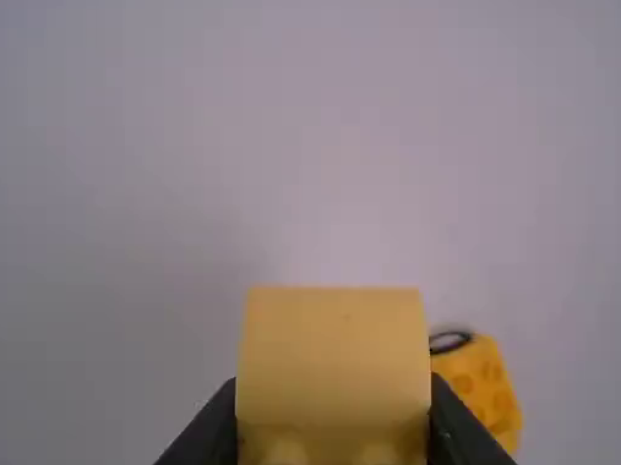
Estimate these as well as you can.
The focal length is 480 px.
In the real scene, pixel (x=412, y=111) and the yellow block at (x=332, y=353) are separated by 204 millimetres, point to point.
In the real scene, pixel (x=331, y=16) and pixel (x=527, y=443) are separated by 256 millimetres, point to point.
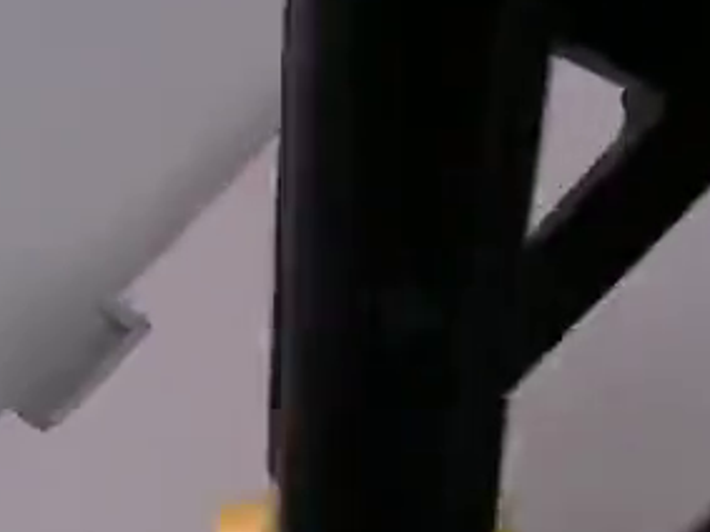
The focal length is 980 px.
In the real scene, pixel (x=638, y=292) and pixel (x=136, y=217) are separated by 242 millimetres, point to point.
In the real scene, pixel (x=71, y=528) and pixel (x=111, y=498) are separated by 18 millimetres, point to point.
